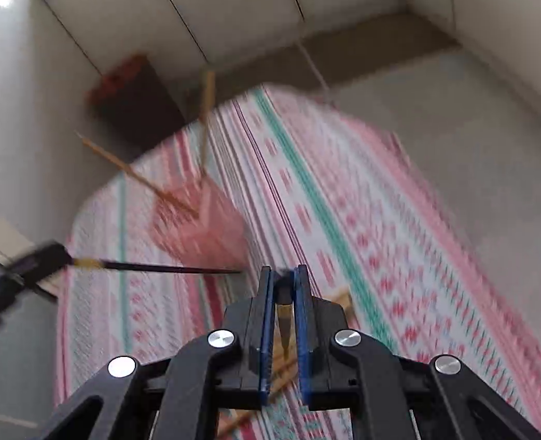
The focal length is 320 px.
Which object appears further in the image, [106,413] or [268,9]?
[268,9]

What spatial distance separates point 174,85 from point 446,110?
0.992 meters

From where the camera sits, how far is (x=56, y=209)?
0.703 metres

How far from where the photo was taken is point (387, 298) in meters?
0.295

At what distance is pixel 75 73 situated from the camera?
2.883 feet

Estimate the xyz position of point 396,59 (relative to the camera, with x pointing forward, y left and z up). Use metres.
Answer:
(0.860, -0.393, 0.500)

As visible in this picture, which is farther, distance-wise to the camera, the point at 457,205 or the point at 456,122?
the point at 456,122

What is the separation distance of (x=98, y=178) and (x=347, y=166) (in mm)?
827

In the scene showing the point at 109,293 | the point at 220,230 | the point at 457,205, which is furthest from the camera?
the point at 457,205

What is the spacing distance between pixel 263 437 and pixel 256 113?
46.9 cm

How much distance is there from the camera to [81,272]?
49.6 cm

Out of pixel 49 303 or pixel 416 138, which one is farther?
pixel 416 138

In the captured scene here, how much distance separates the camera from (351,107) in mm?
821

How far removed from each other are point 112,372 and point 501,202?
689 mm

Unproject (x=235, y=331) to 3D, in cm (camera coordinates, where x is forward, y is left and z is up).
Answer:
(8.7, 1.0, -3.2)

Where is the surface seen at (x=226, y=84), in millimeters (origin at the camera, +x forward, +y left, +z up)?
(1122, 168, 505)

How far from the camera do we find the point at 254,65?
1129 mm

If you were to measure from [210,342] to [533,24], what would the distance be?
76.3cm

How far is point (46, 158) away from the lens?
70.0cm

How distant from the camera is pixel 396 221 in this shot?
1.091ft

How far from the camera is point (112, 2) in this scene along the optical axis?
0.812 meters

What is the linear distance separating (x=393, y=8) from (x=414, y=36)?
22.4cm

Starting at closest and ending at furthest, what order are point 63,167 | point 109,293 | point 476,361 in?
point 476,361, point 109,293, point 63,167
